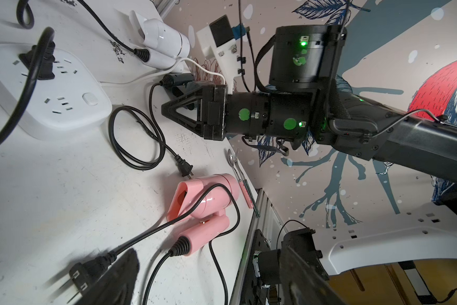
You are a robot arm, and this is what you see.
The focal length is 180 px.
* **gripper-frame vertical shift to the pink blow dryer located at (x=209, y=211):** down: 13.1 cm
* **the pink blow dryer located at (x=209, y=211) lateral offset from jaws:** right: 0.4 cm
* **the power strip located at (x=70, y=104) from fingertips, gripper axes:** left: 15.7 cm, up: 4.4 cm and forward: 14.4 cm
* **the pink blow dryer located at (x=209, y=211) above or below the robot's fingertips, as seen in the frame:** above
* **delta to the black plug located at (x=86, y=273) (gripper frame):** left: 11.2 cm, down: 7.7 cm and forward: 3.8 cm
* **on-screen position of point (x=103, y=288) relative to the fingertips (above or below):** below
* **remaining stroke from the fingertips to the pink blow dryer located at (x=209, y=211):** 16.8 cm
